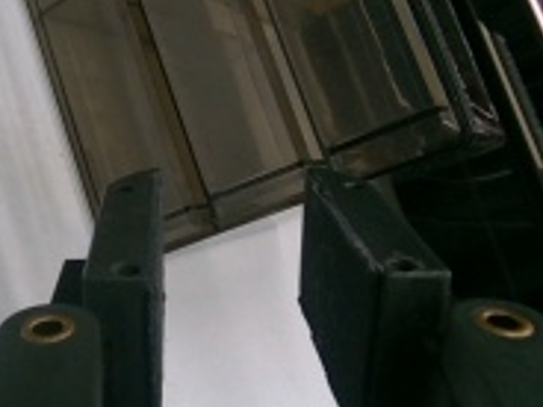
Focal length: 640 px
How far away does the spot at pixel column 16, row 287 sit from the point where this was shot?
The spot at pixel column 16, row 287 sits about 15.0cm away.
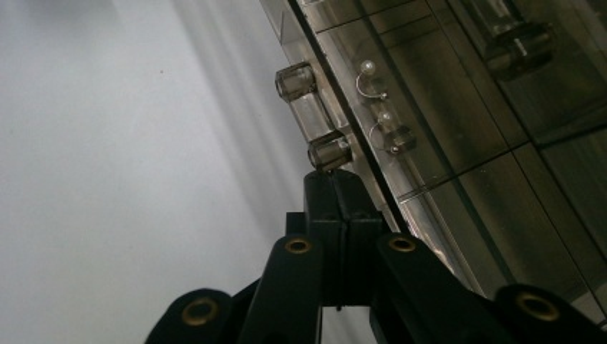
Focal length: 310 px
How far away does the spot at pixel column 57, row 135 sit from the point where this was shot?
The spot at pixel column 57, row 135 sits about 14.1cm away.
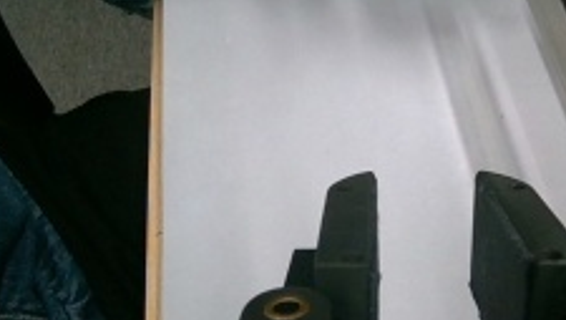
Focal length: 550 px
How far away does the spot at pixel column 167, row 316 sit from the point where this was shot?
The spot at pixel column 167, row 316 sits about 20.0cm away.
